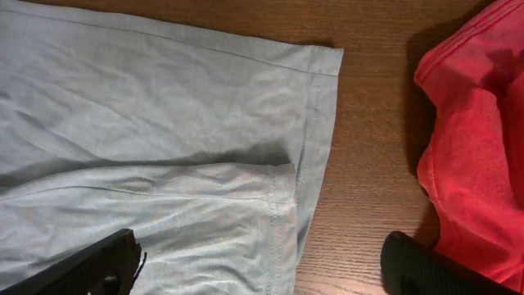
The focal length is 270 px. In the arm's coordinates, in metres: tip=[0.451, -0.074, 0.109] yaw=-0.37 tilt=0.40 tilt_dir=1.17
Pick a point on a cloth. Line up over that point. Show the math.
Cloth: pixel (468, 74)
Spot straight below the gripper: (258, 188)
Error right in the image ≈ 0.144 m
Error up in the image ≈ 0.083 m
Image right, in the arm's axes = (cos(yaw), sin(yaw)) = (cos(-0.37), sin(-0.37)) = (0.932, -0.362)
Image up, in the arm's axes = (-sin(yaw), cos(yaw)) = (0.362, 0.932)
Move = error right × image right + error up × image up = 0.144 × (0.932, -0.362) + 0.083 × (0.362, 0.932) = (0.164, 0.025) m
Goal = tip + move = (0.451, -0.074) + (0.164, 0.025) = (0.615, -0.049) m
Length of the move = √(0.164² + 0.025²) = 0.166 m
Lined up before moving (within 0.02 m)? 0.166 ≥ 0.02, so no
